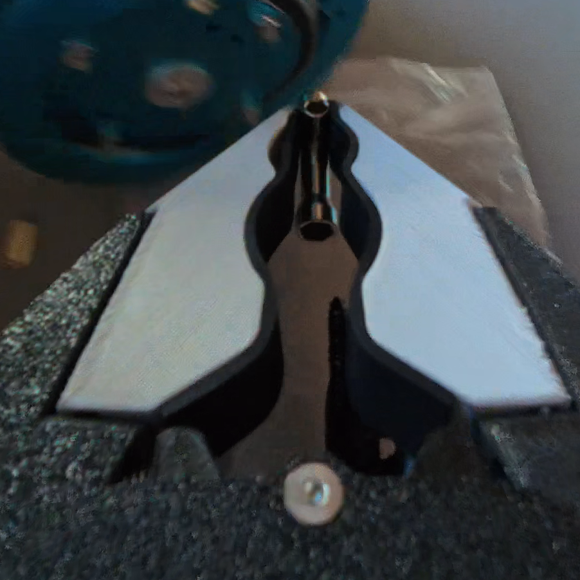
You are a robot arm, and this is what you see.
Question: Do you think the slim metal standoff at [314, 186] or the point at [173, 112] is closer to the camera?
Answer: the slim metal standoff at [314, 186]

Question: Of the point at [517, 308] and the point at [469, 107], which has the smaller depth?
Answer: the point at [517, 308]

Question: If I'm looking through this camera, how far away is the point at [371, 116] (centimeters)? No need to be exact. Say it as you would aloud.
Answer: twenty-three centimetres

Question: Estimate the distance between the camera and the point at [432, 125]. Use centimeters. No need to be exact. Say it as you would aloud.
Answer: twenty-three centimetres

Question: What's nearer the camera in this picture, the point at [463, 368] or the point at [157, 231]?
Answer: the point at [463, 368]

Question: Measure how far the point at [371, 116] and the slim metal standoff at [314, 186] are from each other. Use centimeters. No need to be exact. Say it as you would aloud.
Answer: thirteen centimetres

